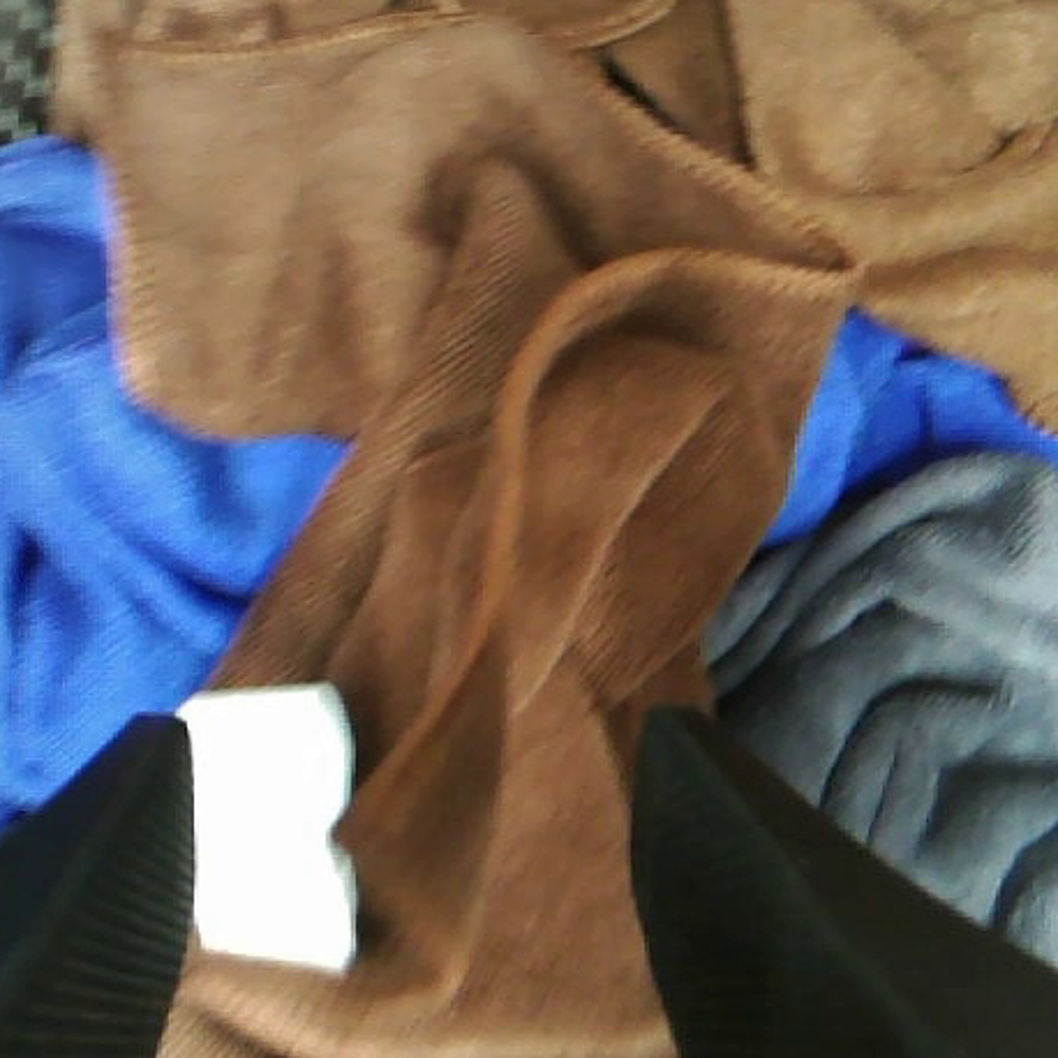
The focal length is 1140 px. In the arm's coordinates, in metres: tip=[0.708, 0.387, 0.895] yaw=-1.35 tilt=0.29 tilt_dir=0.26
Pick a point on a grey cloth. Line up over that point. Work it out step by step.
Grey cloth: at (934, 641)
Going straight down, the gripper lands at: (405, 703)
Offset right in the picture ≈ 0.101 m
Offset up in the picture ≈ -0.001 m
Picture right, in the arm's axes = (cos(yaw), sin(yaw)) = (cos(-1.35), sin(-1.35)) = (0.219, -0.976)
Picture up, in the arm's axes = (-sin(yaw), cos(yaw)) = (0.976, 0.219)
Move = offset right × picture right + offset up × picture up = 0.101 × (0.219, -0.976) + (-0.001) × (0.976, 0.219) = (0.021, -0.099) m
Target = tip + move = (0.708, 0.387) + (0.021, -0.099) = (0.729, 0.288) m
Length of the move = √(0.021² + (-0.099)²) = 0.101 m
Already lined up (within 0.02 m)? 0.101 ≥ 0.02, so no
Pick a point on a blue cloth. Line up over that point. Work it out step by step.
Blue cloth: at (47, 592)
Going straight down, the gripper lands at: (405, 703)
Offset right in the picture ≈ -0.066 m
Offset up in the picture ≈ 0.006 m
Picture right, in the arm's axes = (cos(yaw), sin(yaw)) = (cos(-1.35), sin(-1.35)) = (0.219, -0.976)
Picture up, in the arm's axes = (-sin(yaw), cos(yaw)) = (0.976, 0.219)
Move = offset right × picture right + offset up × picture up = -0.066 × (0.219, -0.976) + 0.006 × (0.976, 0.219) = (-0.009, 0.066) m
Target = tip + move = (0.708, 0.387) + (-0.009, 0.066) = (0.699, 0.453) m
Length of the move = √((-0.009)² + 0.066²) = 0.067 m
Already lined up (within 0.02 m)? 0.067 ≥ 0.02, so no
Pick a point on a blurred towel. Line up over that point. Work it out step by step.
Blurred towel: at (530, 641)
Going straight down, the gripper lands at: (405, 703)
Offset right in the picture ≈ 0.019 m
Offset up in the picture ≈ 0.006 m
Picture right, in the arm's axes = (cos(yaw), sin(yaw)) = (cos(-1.35), sin(-1.35)) = (0.219, -0.976)
Picture up, in the arm's axes = (-sin(yaw), cos(yaw)) = (0.976, 0.219)
Move = offset right × picture right + offset up × picture up = 0.019 × (0.219, -0.976) + 0.006 × (0.976, 0.219) = (0.010, -0.017) m
Target = tip + move = (0.708, 0.387) + (0.010, -0.017) = (0.718, 0.370) m
Length of the move = √(0.010² + (-0.017)²) = 0.01972 m
Already lined up (within 0.02 m)? 0.01972 < 0.02, so yes
